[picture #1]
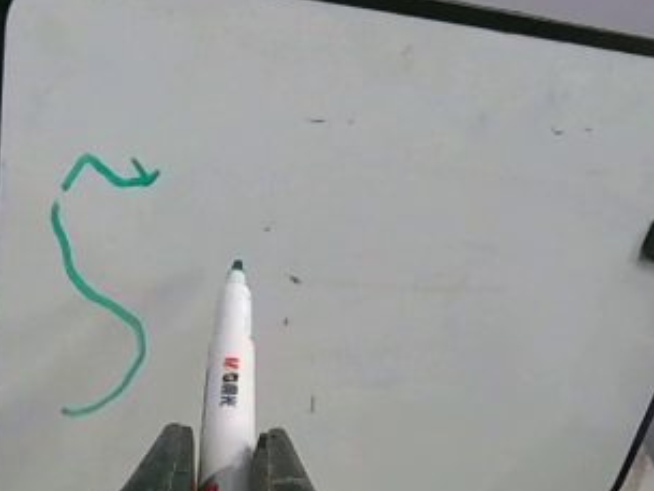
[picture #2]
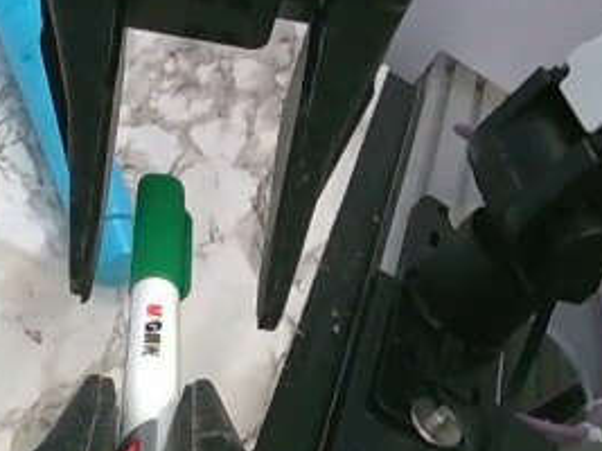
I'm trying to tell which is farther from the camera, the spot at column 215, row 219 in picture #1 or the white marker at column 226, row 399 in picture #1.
the spot at column 215, row 219 in picture #1
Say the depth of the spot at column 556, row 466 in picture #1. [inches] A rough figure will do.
14 inches
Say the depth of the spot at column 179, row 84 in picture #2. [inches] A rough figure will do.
22 inches
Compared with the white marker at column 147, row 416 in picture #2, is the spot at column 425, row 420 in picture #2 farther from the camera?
yes
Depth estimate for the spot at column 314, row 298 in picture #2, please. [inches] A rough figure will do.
19 inches
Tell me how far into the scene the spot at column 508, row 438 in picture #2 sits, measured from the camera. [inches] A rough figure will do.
19 inches
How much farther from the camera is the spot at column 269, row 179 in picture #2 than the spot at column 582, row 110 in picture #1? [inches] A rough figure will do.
10 inches
